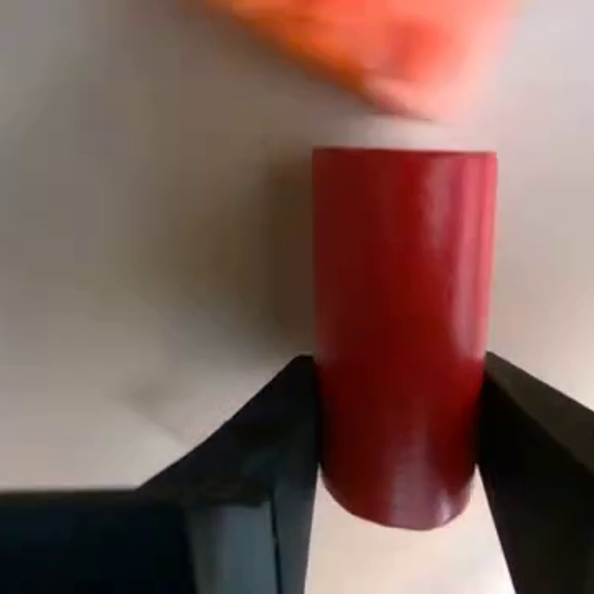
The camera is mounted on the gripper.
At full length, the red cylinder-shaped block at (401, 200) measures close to 61 mm.
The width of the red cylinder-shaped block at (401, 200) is 28 mm.
